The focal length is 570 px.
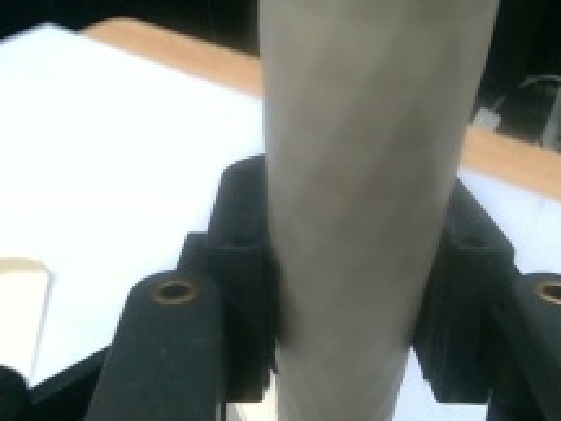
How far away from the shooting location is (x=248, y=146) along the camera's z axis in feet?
1.41

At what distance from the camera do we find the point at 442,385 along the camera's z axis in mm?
83

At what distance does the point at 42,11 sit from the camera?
4.004 ft

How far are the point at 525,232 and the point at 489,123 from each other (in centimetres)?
139.7

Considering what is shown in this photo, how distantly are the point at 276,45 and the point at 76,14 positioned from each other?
139.5 cm

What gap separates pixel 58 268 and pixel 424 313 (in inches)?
11.18

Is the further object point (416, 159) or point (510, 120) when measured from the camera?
point (510, 120)

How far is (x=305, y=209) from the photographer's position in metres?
0.07

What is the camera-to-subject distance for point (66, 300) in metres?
0.31

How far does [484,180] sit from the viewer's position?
401 mm

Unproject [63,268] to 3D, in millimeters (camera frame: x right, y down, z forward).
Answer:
(-124, 33, 326)

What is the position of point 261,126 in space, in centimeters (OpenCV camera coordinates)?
(-1.5, -6.8, 45.2)

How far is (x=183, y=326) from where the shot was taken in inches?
2.60

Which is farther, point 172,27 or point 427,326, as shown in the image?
point 172,27

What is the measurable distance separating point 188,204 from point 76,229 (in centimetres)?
7.1

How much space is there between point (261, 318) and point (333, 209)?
21mm

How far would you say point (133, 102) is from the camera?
47.2 centimetres

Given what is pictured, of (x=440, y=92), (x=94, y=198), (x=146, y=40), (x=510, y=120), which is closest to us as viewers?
(x=440, y=92)

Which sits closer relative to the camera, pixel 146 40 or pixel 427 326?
pixel 427 326

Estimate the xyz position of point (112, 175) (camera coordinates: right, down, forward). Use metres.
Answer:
(-0.117, -0.025, 0.395)

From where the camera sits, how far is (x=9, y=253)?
33.4cm

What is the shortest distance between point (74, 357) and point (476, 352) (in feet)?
0.80

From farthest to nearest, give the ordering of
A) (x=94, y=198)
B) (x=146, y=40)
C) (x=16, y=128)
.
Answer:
(x=146, y=40) > (x=16, y=128) > (x=94, y=198)
